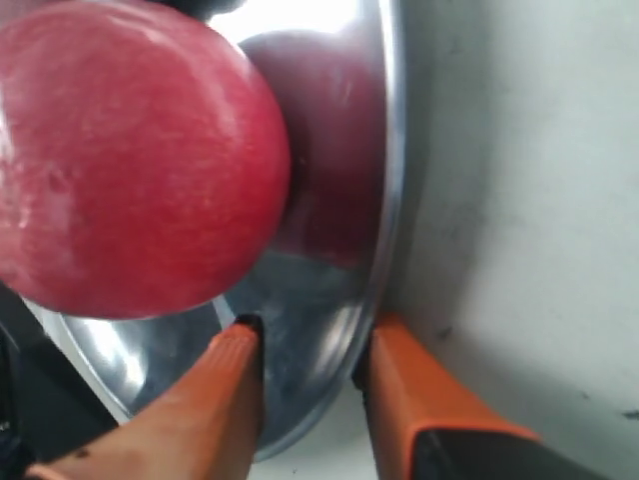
State the gripper-frame displacement from the fingertips to the apple at (131,150). [cm] -> Move the gripper 3.7 cm to the left, 5.0 cm up and 0.4 cm back.
